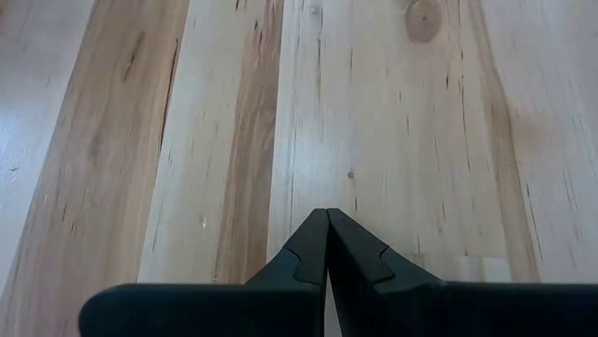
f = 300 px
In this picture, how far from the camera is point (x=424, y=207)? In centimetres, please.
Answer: Somewhere near 11.4 centimetres.
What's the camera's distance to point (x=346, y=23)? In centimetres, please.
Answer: Depth: 13.8 centimetres.
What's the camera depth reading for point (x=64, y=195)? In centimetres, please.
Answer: Close to 11.1 centimetres.
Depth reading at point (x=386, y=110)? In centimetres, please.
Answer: About 12.5 centimetres from the camera.
